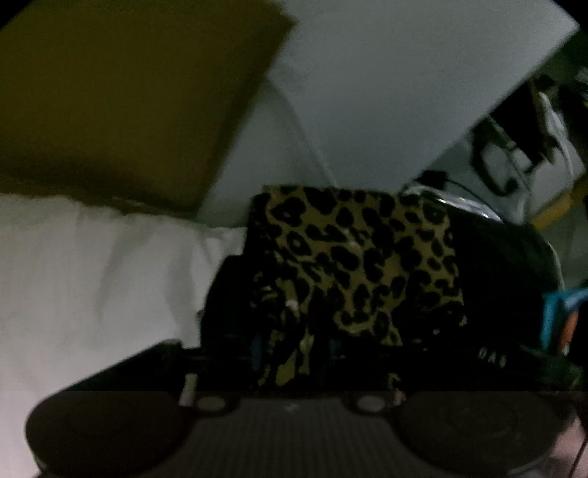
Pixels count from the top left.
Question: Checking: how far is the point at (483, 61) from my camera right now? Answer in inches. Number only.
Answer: 5.5

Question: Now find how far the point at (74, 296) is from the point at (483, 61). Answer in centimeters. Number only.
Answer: 37.3

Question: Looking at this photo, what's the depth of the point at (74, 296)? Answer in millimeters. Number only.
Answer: 148

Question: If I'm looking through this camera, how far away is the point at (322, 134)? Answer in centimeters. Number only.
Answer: 19.8

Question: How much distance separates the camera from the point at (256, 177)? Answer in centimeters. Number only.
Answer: 23.2

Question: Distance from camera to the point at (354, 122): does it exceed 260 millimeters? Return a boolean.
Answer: False

